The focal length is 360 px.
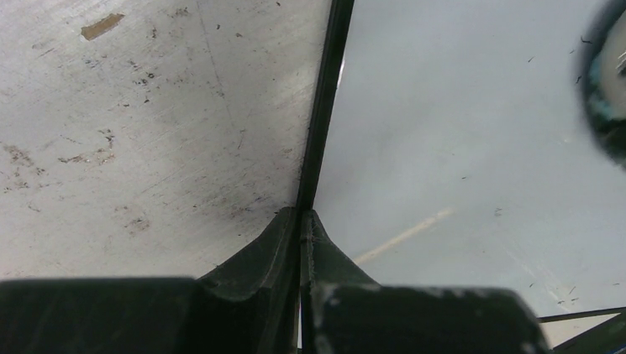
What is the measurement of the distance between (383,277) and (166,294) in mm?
169

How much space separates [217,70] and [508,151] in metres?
0.130

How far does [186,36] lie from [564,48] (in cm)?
14.0

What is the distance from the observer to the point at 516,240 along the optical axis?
0.653 ft

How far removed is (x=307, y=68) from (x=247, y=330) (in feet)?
0.305

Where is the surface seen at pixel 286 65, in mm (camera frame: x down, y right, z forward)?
(-37, -9, 120)

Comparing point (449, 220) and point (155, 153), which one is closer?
point (155, 153)

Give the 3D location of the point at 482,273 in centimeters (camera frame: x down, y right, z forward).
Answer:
(5.6, 9.7, 20.8)

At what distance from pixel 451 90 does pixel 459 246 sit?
9.0cm

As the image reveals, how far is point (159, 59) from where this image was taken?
0.110 m

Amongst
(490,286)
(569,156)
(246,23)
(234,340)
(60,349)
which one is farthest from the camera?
(490,286)

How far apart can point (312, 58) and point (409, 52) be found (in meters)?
0.035

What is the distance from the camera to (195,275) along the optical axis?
6.25 inches

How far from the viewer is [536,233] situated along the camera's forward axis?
200 millimetres

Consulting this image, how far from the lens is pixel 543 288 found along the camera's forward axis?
233 mm

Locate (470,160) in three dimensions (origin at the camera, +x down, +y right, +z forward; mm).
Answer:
(-7, 69, 160)

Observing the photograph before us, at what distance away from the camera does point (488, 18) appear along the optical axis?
0.127 meters

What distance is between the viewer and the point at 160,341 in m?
0.031

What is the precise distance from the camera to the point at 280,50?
117 mm

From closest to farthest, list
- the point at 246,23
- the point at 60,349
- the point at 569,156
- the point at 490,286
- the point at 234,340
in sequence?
the point at 60,349 → the point at 234,340 → the point at 246,23 → the point at 569,156 → the point at 490,286

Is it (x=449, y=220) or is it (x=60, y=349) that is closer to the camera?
(x=60, y=349)

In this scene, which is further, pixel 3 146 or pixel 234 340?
pixel 3 146

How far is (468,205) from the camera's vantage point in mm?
175
